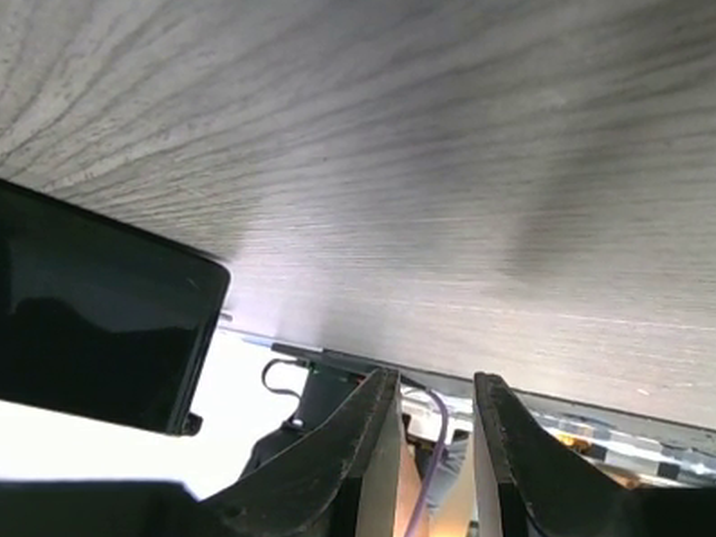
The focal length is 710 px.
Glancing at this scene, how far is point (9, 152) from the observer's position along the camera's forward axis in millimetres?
146

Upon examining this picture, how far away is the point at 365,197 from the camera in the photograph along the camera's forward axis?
0.335 feet

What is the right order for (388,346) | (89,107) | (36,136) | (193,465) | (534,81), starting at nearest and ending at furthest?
(534,81), (89,107), (36,136), (388,346), (193,465)

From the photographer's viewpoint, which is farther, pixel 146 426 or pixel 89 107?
pixel 146 426

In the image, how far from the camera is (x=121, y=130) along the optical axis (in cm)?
10.7

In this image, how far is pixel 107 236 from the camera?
0.196m

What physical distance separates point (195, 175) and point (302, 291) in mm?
117

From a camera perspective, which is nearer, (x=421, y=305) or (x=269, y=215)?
(x=269, y=215)

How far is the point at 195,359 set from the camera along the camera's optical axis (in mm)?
208

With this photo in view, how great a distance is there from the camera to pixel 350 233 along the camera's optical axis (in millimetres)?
129

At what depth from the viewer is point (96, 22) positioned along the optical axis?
2.80 inches

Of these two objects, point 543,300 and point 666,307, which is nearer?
point 666,307

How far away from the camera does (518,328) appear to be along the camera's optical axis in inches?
7.11

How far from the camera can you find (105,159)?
0.423ft

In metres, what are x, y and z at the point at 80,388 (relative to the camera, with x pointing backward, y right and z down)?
(-0.197, -0.073, 0.032)

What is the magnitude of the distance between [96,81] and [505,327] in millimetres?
124

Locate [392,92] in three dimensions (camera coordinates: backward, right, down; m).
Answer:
(-0.065, 0.003, -0.016)

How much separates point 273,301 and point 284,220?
0.554ft

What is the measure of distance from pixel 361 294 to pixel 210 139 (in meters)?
0.111

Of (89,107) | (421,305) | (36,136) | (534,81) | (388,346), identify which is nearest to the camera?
(534,81)

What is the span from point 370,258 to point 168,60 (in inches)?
3.08

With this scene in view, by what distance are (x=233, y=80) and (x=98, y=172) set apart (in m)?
0.076

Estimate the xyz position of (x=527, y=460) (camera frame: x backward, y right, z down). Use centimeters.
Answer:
(-9.2, 2.3, 2.6)
